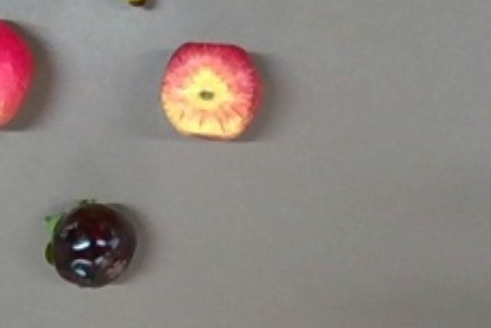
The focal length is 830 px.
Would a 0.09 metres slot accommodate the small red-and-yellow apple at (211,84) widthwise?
yes
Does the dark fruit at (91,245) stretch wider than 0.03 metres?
yes
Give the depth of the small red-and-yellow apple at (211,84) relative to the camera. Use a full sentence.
The small red-and-yellow apple at (211,84) sits 0.55 metres from the camera.
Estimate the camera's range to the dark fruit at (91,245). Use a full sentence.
Relative to the camera, the dark fruit at (91,245) sits at a depth of 0.58 metres.
